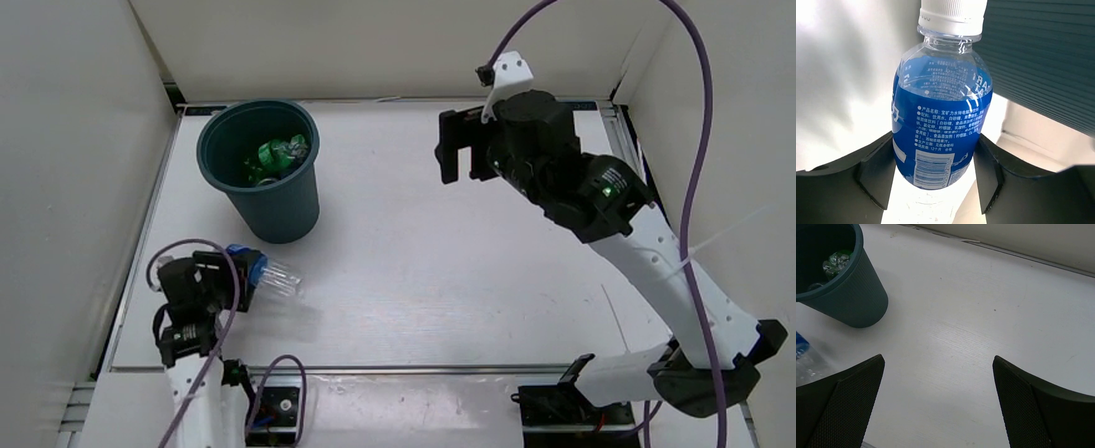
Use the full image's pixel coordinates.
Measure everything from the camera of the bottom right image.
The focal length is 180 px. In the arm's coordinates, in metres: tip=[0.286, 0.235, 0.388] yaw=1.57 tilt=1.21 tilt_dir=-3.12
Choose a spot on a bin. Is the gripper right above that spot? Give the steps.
Bin: pixel (847, 294)
Spot straight below the gripper: (953, 387)
Error right in the image ≈ -0.219 m
Error up in the image ≈ 0.182 m
Image right, in the arm's axes = (cos(yaw), sin(yaw)) = (cos(1.57), sin(1.57)) = (0.001, 1.000)
Image up, in the arm's axes = (-sin(yaw), cos(yaw)) = (-1.000, 0.001)
Move = error right * image right + error up * image up = -0.219 * (0.001, 1.000) + 0.182 * (-1.000, 0.001) = (-0.182, -0.219) m
New position = tip + move = (0.286, 0.235) + (-0.182, -0.219) = (0.104, 0.016) m
Distance to move = sqrt((-0.182)^2 + (-0.219)^2) = 0.285 m
Lined up (within 0.02 m)? 0.285 >= 0.02, so no
